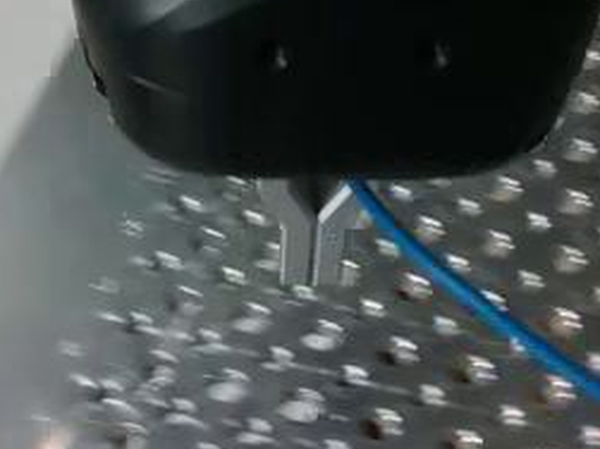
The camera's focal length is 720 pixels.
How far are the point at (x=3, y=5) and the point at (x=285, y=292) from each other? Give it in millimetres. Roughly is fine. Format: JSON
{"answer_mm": 159}

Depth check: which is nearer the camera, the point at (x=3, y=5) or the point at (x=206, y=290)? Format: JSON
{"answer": "point at (x=206, y=290)"}

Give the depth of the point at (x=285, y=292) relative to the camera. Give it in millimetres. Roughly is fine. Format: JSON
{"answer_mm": 204}

